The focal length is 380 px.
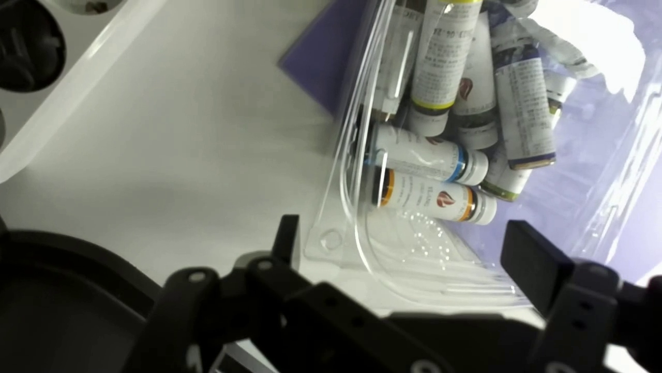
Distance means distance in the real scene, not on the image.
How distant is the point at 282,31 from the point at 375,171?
91 mm

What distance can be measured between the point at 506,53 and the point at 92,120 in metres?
0.22

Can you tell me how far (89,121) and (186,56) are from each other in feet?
0.21

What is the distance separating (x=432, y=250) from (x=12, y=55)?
0.24 m

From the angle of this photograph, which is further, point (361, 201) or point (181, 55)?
point (361, 201)

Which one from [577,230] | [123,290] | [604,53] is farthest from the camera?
[577,230]

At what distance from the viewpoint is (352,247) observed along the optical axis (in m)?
0.26

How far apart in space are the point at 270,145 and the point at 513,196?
147 millimetres

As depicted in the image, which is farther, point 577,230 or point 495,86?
point 577,230

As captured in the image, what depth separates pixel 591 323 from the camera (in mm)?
86

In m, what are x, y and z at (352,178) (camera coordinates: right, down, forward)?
(0.012, -0.006, 0.231)

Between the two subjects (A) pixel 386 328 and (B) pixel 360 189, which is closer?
(A) pixel 386 328

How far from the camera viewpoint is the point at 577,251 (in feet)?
0.97

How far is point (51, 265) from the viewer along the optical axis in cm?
21.4

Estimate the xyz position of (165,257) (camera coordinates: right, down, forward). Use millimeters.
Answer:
(-105, 42, 236)

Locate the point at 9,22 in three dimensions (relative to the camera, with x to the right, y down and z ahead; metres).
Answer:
(-0.120, -0.062, 0.141)

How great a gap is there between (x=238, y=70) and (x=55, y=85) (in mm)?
83

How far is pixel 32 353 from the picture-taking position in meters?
0.23

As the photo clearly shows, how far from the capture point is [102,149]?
0.21 metres

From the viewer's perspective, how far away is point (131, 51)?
0.20m

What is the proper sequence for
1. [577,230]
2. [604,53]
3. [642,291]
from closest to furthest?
[642,291]
[604,53]
[577,230]

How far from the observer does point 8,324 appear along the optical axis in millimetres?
219

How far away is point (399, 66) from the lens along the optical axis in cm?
19.1
